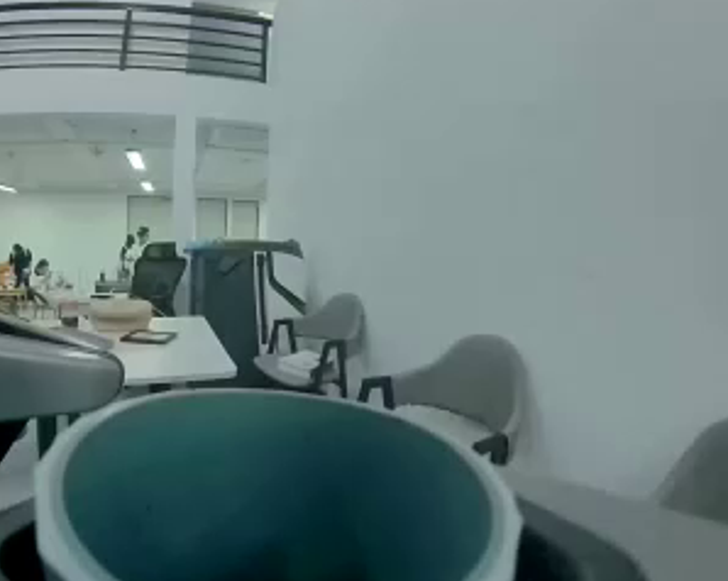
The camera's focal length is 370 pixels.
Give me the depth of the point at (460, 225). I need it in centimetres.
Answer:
131.9 centimetres
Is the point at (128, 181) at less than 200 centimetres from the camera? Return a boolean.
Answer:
false
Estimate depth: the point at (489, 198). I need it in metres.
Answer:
1.203 metres
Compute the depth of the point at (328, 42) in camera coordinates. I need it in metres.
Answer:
2.195 metres
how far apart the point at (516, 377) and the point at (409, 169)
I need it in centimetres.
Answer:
94.0 centimetres
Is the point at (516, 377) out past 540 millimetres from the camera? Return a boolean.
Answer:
true
